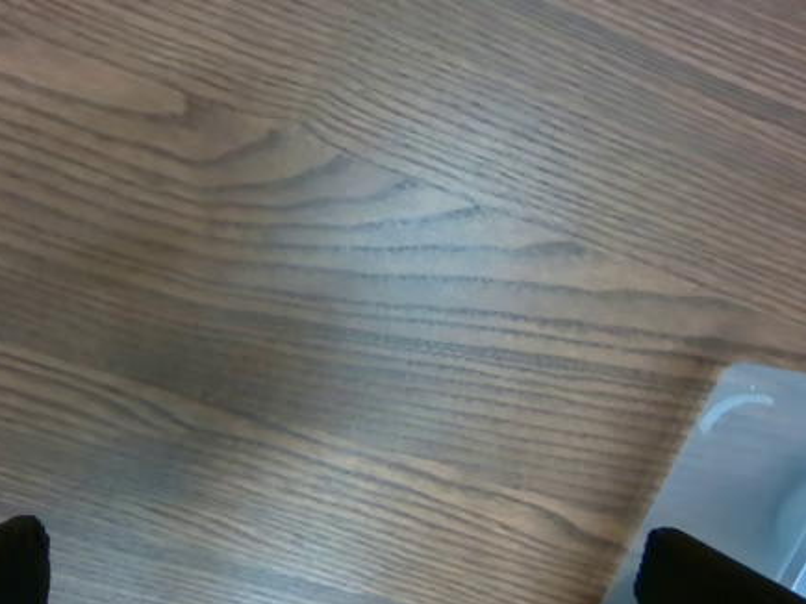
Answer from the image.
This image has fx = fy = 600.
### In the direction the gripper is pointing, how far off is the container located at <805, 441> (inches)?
7.1 in.

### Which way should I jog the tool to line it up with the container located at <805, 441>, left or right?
Right.

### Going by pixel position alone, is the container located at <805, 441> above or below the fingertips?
Above.

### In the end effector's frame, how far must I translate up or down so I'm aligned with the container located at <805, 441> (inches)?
4.4 in down.

